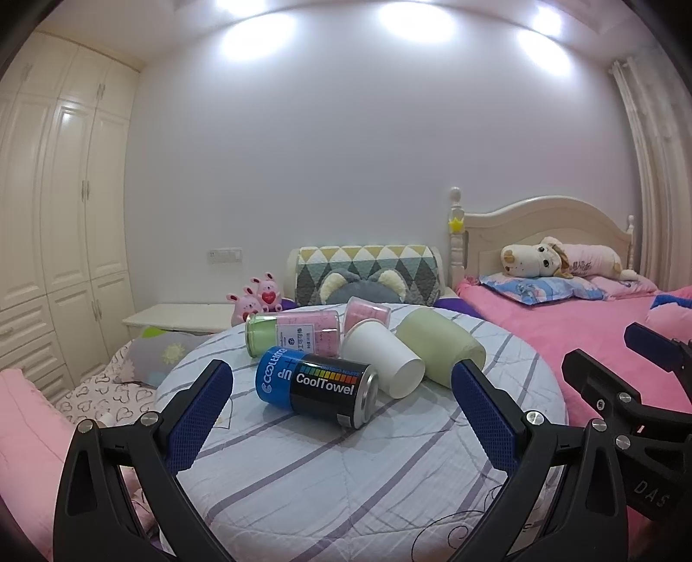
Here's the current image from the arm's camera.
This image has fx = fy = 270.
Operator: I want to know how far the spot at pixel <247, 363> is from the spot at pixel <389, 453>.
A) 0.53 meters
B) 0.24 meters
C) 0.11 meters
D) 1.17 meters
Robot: B) 0.24 meters
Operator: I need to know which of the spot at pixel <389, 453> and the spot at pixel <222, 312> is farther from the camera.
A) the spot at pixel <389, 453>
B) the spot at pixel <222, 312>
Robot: B) the spot at pixel <222, 312>
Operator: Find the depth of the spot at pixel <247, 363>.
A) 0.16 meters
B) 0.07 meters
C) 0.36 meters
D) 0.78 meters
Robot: C) 0.36 meters
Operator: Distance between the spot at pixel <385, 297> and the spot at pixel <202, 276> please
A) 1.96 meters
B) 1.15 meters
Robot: B) 1.15 meters
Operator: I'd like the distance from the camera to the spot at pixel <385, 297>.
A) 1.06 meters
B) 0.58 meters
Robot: A) 1.06 meters
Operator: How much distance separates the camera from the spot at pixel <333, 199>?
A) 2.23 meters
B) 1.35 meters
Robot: B) 1.35 meters
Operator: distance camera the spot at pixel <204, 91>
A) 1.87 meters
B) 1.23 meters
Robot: B) 1.23 meters
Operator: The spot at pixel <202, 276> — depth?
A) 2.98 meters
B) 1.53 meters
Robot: B) 1.53 meters
